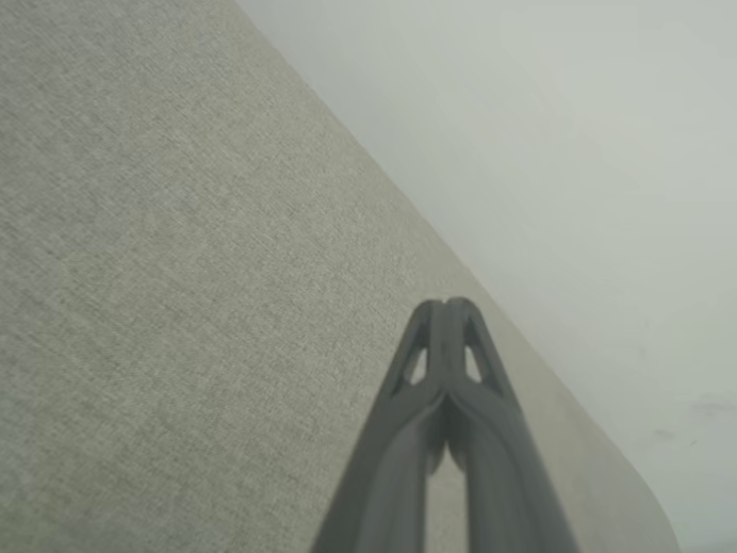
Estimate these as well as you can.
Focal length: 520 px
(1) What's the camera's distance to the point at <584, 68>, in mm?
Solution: 521 mm
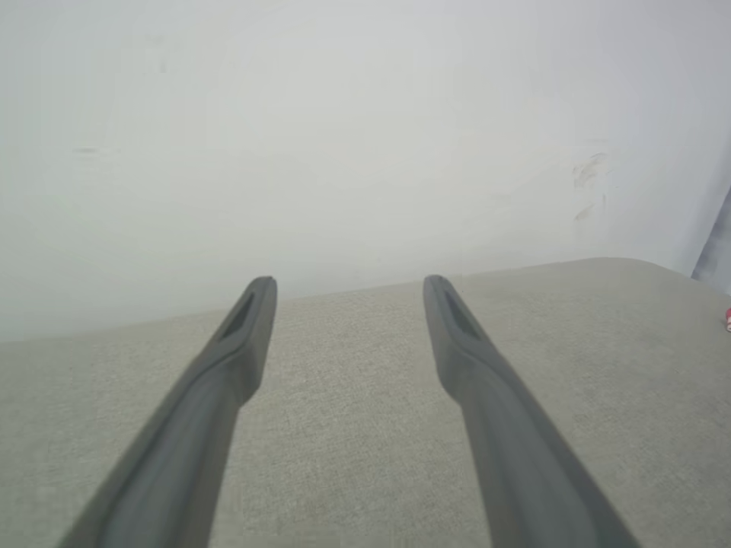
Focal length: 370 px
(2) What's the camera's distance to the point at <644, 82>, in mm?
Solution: 687 mm
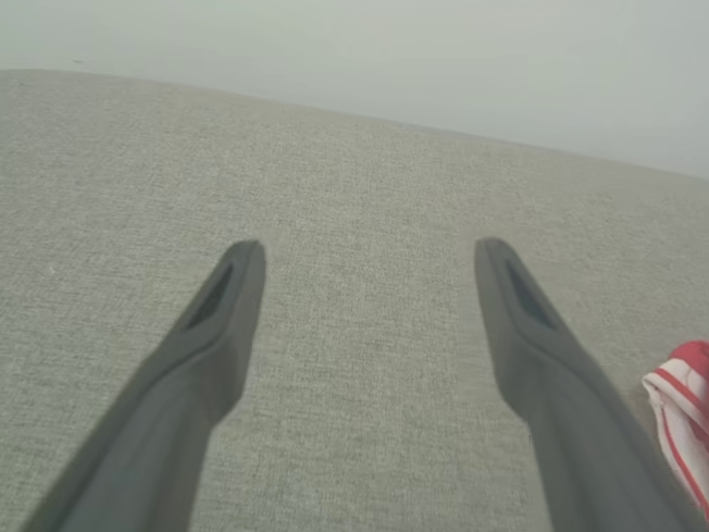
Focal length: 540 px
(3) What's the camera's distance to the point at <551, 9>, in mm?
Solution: 539 mm
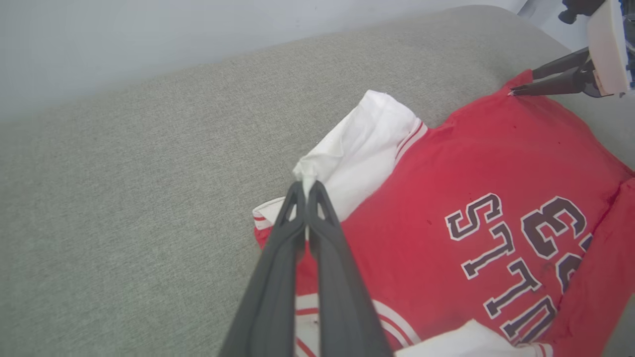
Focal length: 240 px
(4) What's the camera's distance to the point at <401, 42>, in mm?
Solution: 368 mm
